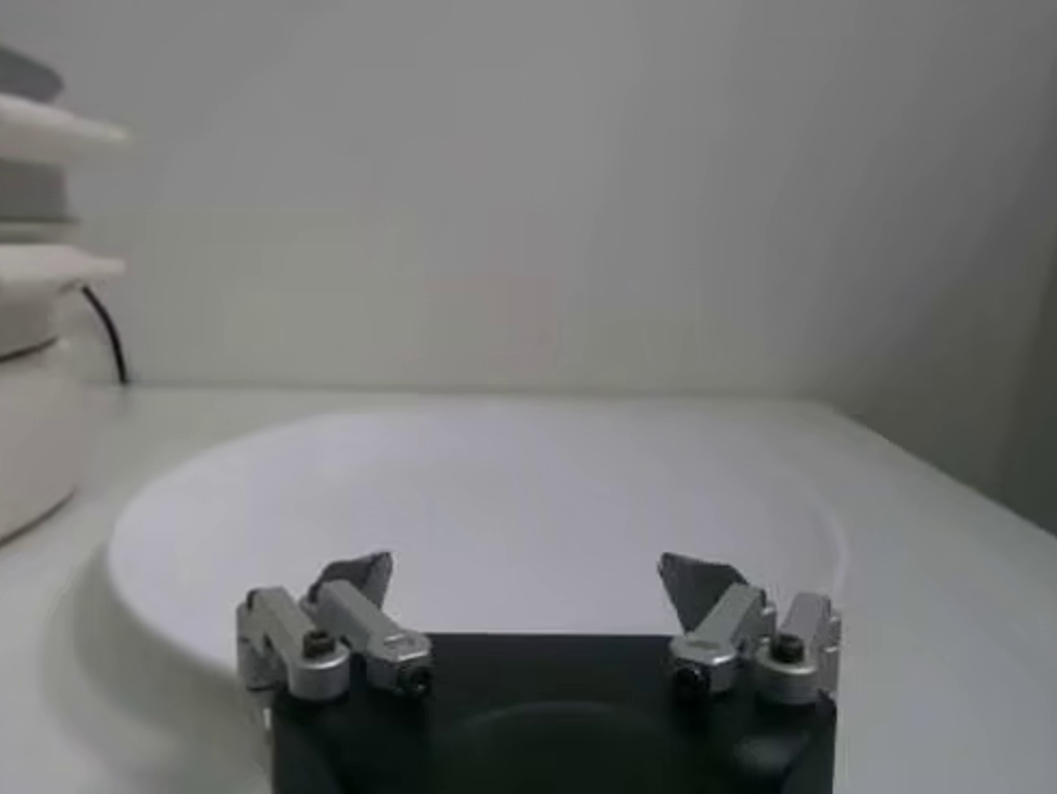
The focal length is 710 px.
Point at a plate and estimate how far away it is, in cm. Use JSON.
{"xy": [527, 503], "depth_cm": 38.2}
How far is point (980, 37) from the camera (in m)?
0.552
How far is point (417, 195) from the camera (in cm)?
59.7
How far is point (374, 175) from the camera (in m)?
0.593
